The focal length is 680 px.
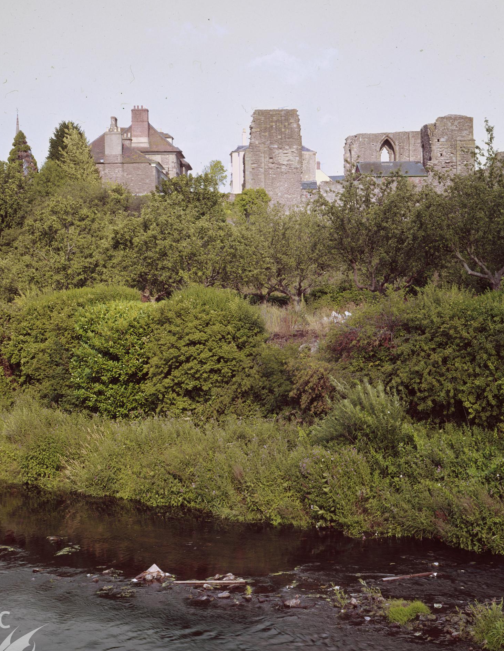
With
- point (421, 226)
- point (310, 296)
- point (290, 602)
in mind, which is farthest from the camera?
point (310, 296)

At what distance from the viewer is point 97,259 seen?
2554 centimetres

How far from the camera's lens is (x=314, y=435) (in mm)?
11697

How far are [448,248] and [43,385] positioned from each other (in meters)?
13.2

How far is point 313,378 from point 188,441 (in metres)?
2.71

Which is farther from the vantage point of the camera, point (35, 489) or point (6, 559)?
point (35, 489)

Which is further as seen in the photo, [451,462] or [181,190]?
[181,190]

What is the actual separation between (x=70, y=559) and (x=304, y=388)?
544cm

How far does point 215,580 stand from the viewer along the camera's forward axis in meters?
9.03

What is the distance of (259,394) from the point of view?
1468cm

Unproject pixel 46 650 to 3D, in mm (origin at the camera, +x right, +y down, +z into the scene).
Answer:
(-2098, 3328, 7131)

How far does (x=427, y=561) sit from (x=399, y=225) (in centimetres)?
1454

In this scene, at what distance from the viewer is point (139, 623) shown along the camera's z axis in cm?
780

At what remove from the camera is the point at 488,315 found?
39.6ft

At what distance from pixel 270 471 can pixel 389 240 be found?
12594mm

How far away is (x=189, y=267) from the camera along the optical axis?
23.4 meters

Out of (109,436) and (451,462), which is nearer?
(451,462)

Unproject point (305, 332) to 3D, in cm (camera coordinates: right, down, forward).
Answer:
(136, 18, 1739)

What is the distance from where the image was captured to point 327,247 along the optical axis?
78.6 ft

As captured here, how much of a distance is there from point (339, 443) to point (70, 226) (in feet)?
67.2

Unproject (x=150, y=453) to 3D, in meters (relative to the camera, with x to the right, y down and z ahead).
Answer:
(-1.97, 2.47, 13.37)

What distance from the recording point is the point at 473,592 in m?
8.05

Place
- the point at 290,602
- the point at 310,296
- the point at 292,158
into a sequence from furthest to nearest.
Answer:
1. the point at 292,158
2. the point at 310,296
3. the point at 290,602
